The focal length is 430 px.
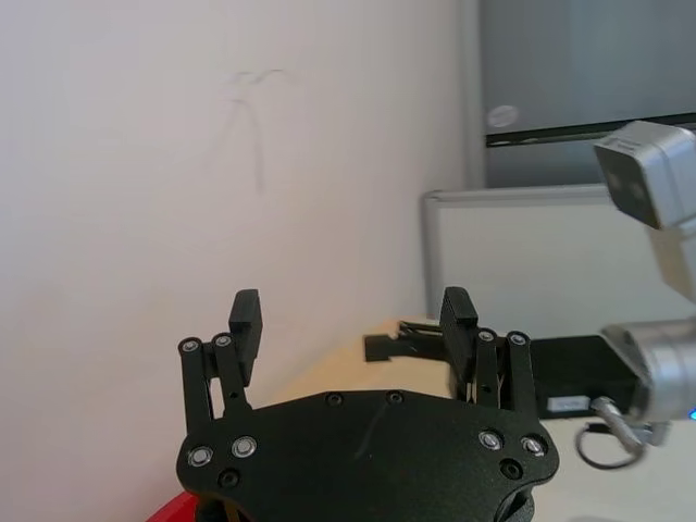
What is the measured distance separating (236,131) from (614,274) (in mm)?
646

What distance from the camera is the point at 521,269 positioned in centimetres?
80.0

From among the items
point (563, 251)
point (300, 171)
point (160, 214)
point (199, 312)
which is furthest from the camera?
point (563, 251)

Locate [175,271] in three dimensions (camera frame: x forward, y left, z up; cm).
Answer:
(44.5, 18.0, -0.6)

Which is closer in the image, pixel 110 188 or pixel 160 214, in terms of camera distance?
pixel 110 188

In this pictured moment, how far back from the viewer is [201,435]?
103mm

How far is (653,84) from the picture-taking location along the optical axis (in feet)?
2.772

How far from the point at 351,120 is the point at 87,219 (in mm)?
418

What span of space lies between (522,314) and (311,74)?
1.894 ft

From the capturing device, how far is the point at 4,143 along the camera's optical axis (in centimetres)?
32.3

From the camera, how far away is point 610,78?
2.870 ft

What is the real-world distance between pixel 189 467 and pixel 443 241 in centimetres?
80.6

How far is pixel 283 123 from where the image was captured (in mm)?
551

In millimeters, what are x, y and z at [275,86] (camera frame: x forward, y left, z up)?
(537, 92, 226)

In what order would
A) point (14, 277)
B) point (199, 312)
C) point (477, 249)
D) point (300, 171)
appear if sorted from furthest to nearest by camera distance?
point (477, 249), point (300, 171), point (199, 312), point (14, 277)

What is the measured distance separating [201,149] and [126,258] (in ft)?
0.461

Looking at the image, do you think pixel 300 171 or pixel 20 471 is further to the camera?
pixel 300 171

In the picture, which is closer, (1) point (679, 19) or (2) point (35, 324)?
(2) point (35, 324)

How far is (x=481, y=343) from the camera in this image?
0.488 feet

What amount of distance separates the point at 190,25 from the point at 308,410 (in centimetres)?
46.4

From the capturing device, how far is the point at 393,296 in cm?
81.1

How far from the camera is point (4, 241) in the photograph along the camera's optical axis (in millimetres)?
327

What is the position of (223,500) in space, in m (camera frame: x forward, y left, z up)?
(0.091, 0.027, -0.050)
